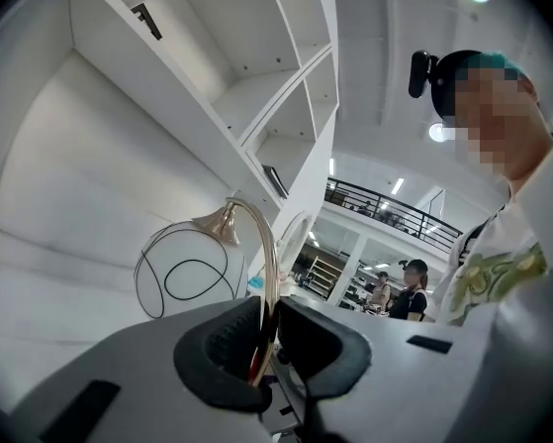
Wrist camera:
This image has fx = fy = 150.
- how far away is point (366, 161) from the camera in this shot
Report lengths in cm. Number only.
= 464.0
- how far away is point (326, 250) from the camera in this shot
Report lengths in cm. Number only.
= 565.3
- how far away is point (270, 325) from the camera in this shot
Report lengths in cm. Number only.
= 9.3
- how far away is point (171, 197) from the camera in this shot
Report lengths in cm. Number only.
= 41.7
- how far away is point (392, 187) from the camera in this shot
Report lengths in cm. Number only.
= 438.2
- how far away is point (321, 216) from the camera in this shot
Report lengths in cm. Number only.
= 426.0
